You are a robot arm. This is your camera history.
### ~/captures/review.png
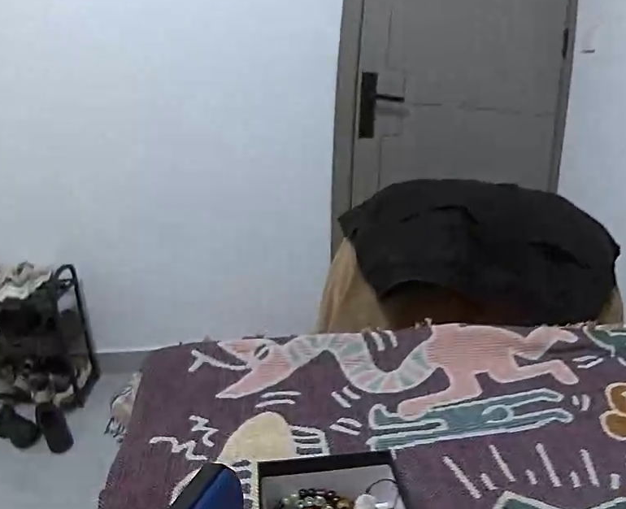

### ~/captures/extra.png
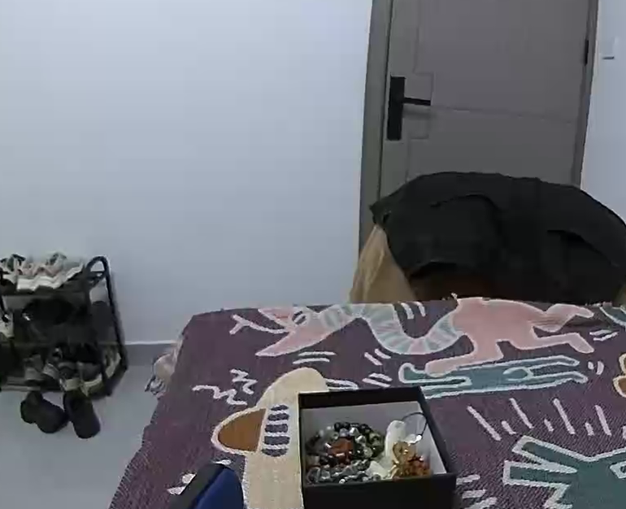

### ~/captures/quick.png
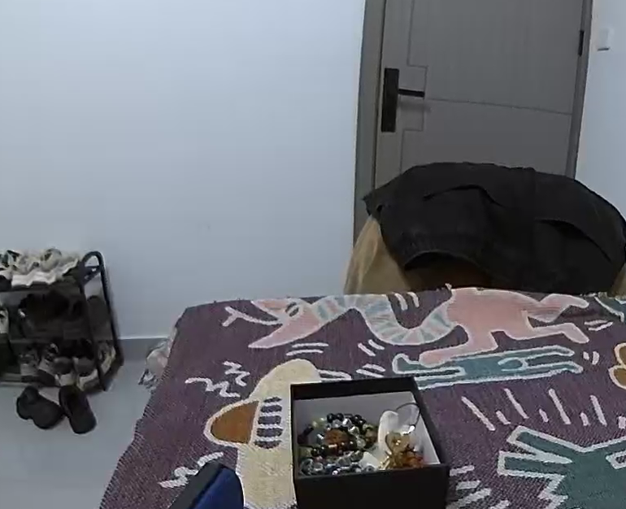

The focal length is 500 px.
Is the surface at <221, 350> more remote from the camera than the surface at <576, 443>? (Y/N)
Y
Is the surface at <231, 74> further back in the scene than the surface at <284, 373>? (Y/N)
Y
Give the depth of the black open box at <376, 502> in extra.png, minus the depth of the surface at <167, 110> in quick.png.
-1.48 metres
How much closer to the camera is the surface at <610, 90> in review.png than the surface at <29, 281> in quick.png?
0.26 metres
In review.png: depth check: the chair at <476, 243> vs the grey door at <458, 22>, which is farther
The grey door
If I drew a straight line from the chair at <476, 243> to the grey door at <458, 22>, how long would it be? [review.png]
1.20 metres
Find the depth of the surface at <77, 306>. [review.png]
1.84 metres
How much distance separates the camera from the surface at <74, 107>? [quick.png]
1.76 metres
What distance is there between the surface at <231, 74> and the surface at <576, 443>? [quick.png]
1.69 metres
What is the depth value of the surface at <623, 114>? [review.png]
1.37 metres
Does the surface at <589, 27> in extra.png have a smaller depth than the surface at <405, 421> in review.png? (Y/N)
N
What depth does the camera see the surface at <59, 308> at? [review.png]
1.78 metres
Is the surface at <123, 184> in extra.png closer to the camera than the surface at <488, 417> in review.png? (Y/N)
N
